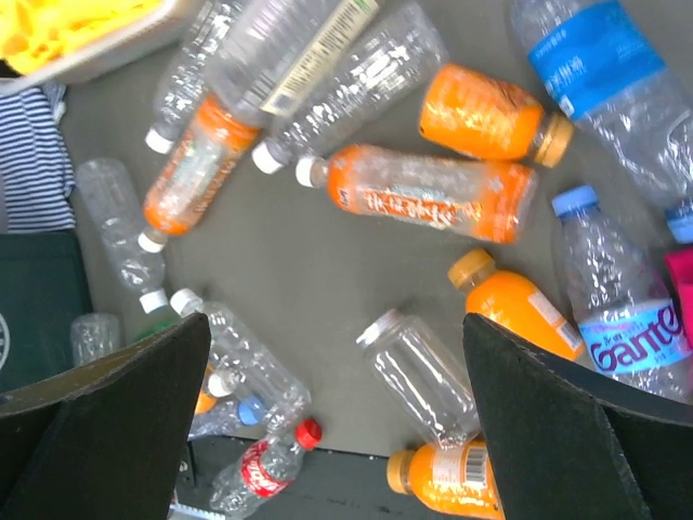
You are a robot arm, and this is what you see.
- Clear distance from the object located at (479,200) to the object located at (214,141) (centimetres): 7 cm
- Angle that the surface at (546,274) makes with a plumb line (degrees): 90°
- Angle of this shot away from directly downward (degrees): 27°
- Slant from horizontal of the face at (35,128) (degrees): 5°
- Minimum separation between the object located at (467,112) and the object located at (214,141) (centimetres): 18 cm
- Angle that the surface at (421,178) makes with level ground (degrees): 19°
